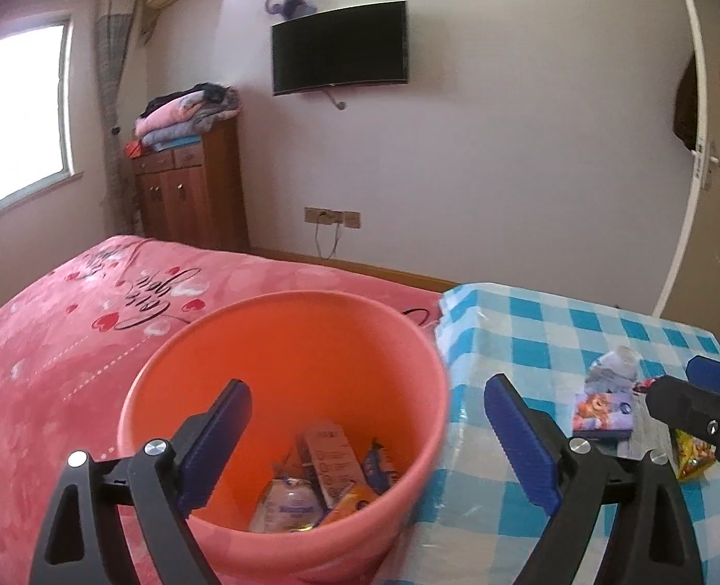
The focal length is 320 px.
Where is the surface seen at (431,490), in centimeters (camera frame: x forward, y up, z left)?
(23.3, -17.4, -6.2)

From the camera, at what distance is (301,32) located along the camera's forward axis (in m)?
1.163

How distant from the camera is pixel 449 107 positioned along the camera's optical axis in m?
1.203

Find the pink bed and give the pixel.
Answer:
(62, 319)

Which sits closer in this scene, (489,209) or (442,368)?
(442,368)

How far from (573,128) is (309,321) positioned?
4.663ft

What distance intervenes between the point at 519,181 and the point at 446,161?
35.0cm

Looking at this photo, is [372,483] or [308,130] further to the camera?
[308,130]

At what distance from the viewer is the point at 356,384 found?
28.7cm

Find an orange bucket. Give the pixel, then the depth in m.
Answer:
[279, 319], 0.277 m

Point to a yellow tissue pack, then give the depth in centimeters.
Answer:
(348, 499), 23.3 centimeters

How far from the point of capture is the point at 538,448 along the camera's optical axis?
6.9 cm

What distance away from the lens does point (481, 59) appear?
102.7 centimetres

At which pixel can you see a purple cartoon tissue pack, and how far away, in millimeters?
(603, 412), 239 millimeters

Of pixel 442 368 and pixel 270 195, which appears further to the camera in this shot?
pixel 270 195

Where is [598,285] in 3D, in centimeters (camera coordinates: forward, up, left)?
(127.5, 3.7, -121.2)

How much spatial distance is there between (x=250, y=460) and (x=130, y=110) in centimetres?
278.0

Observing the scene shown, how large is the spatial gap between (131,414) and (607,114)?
65.50 inches

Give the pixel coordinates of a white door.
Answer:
[705, 164]

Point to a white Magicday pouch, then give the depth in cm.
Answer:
(290, 508), 23.0 cm

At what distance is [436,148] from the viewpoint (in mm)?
1327

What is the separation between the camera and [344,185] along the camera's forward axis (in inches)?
63.50

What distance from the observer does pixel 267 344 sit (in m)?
0.278
